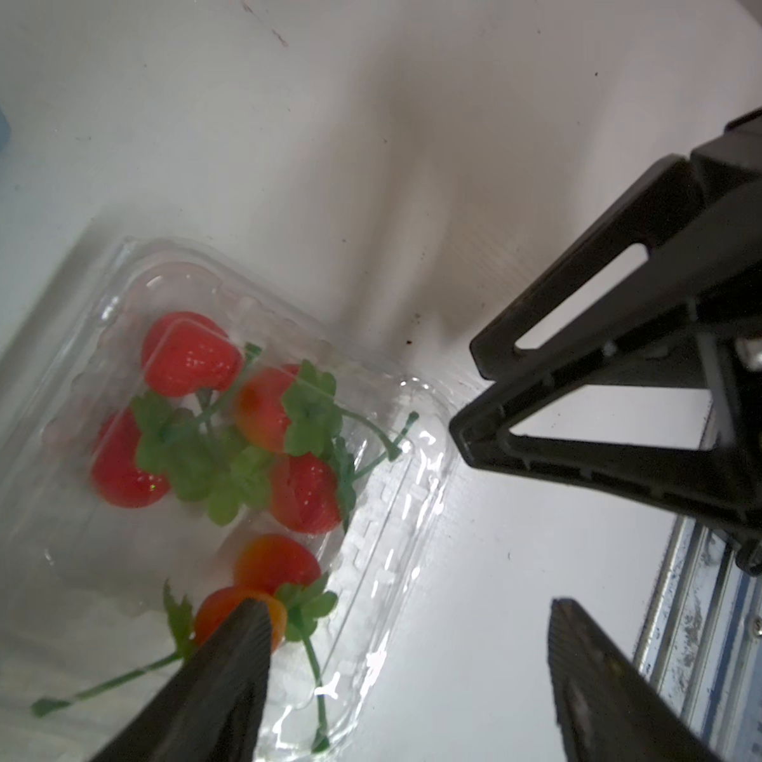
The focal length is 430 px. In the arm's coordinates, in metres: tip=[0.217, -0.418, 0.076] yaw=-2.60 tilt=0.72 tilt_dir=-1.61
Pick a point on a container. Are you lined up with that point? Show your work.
Container: at (20, 612)
Where the gripper would land, going straight down: (337, 551)
Error right in the image ~ -0.085 m
Error up in the image ~ -0.006 m
Image right, in the arm's axes = (cos(yaw), sin(yaw)) = (cos(-2.60), sin(-2.60)) = (-0.857, -0.516)
Image up, in the arm's axes = (-sin(yaw), cos(yaw)) = (0.516, -0.857)
Move = error right * image right + error up * image up = -0.085 * (-0.857, -0.516) + (-0.006) * (0.516, -0.857) = (0.070, 0.049) m
New position = tip + move = (0.217, -0.418) + (0.070, 0.049) = (0.287, -0.369) m
Distance to move = sqrt(0.070**2 + 0.049**2) = 0.085 m
Lined up (within 0.02 m)? 0.085 >= 0.02, so no
